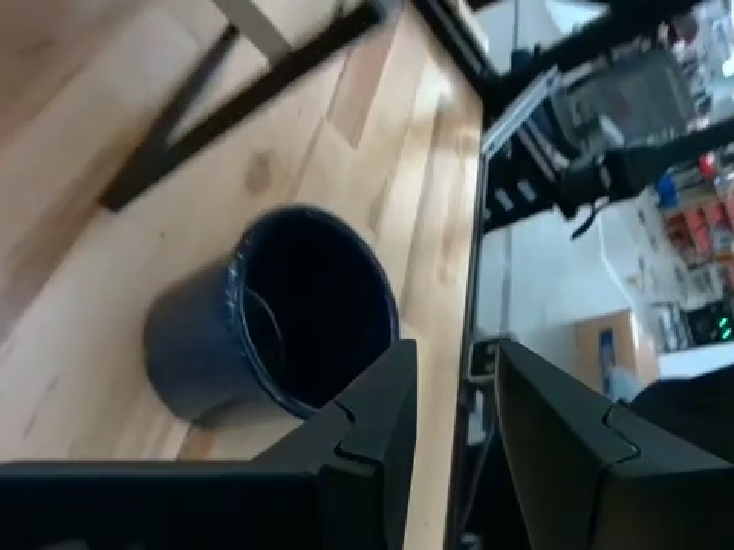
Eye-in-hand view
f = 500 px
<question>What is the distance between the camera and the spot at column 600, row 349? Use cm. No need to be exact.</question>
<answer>285 centimeters</answer>
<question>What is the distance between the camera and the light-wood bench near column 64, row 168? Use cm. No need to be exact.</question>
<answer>25 centimeters</answer>
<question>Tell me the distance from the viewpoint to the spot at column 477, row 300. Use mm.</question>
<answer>524 millimeters</answer>
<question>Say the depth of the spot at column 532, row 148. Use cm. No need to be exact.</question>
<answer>76 centimeters</answer>
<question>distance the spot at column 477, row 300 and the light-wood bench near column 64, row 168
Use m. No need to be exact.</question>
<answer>0.39 meters</answer>
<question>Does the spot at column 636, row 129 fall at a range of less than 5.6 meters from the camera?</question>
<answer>yes</answer>
